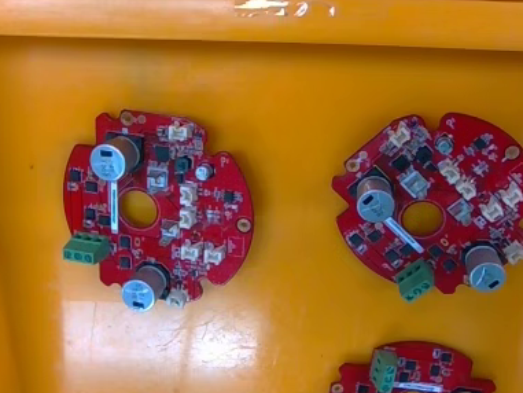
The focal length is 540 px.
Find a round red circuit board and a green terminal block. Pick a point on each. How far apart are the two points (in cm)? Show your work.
Round red circuit board: pixel (202, 216), depth ~ 24.4 cm
Green terminal block: pixel (415, 279), depth ~ 25.4 cm
Offset in the image plane ~ 10.3 cm
Depth offset = 25.4 - 24.4 = 1.0 cm
Distance = sqrt(offset in the image plane**2 + depth offset**2) = sqrt(10.3**2 + 1.0**2) = 10.3 cm
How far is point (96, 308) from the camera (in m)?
0.28
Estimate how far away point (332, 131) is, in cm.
24.5
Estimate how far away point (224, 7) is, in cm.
16.6
